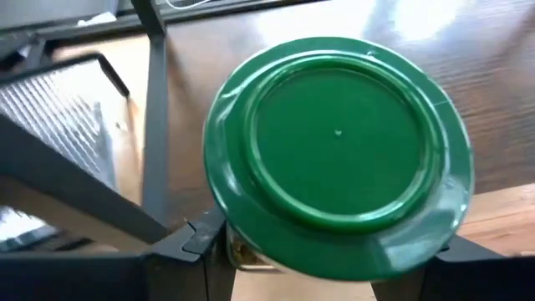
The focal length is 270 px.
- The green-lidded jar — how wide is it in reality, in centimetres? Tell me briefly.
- I'd estimate 6.3 centimeters.
